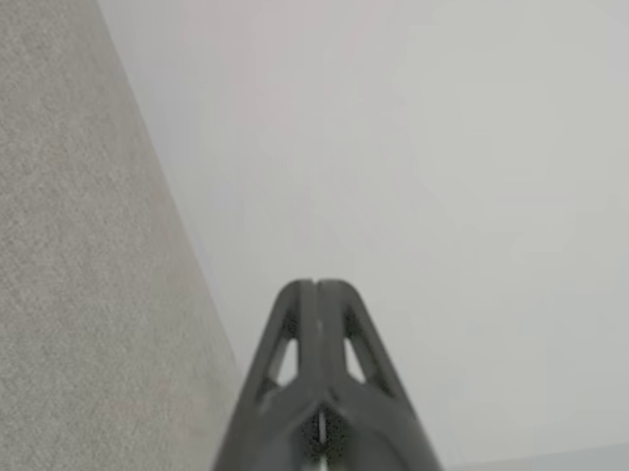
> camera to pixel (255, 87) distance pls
23.5 inches
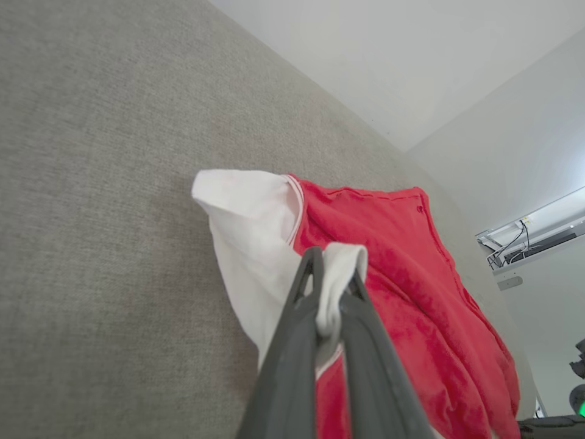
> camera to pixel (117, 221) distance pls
6.0 inches
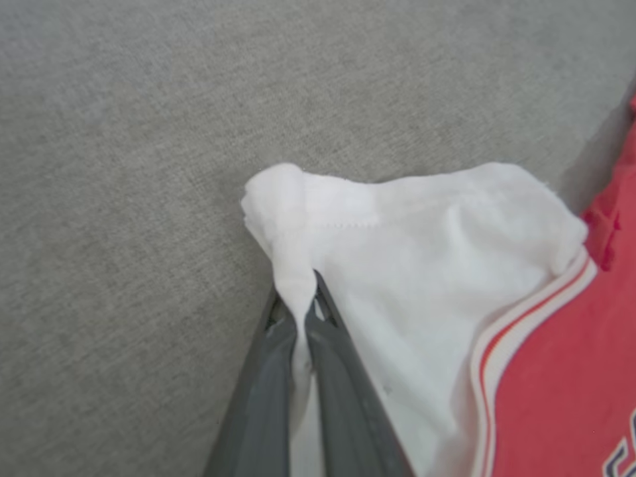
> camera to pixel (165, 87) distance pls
5.6 inches
